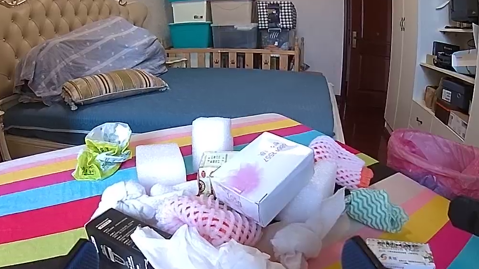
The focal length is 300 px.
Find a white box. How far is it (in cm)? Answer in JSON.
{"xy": [270, 170], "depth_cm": 27.7}
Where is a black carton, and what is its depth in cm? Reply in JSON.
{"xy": [111, 229], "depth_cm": 25.3}
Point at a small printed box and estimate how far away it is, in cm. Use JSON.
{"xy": [413, 259], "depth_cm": 22.2}
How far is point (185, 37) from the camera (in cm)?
354.1
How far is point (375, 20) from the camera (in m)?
3.218
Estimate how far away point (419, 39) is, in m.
1.725
